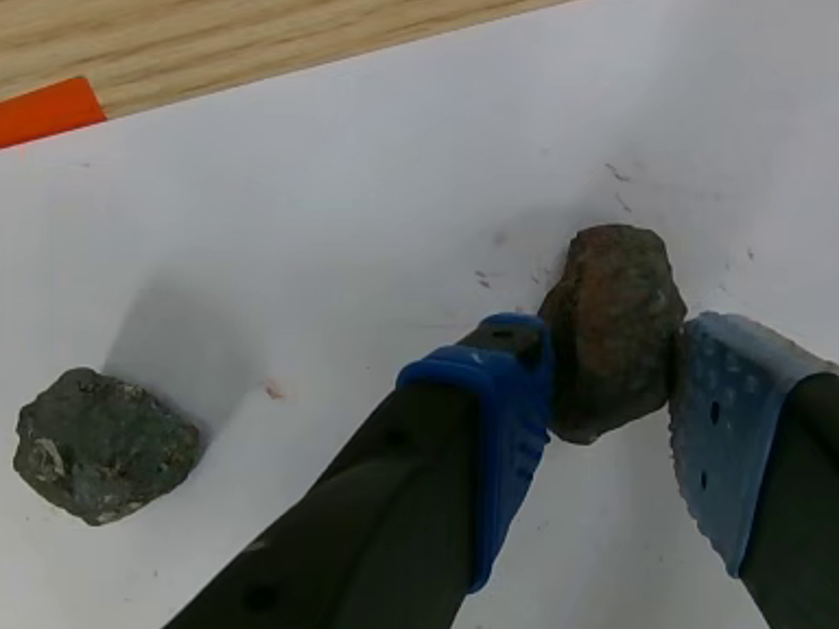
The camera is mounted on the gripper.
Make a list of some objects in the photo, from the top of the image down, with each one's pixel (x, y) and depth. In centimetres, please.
- dark grey rock: [615, 315], 12.8 cm
- dark grey rock: [99, 448], 11.8 cm

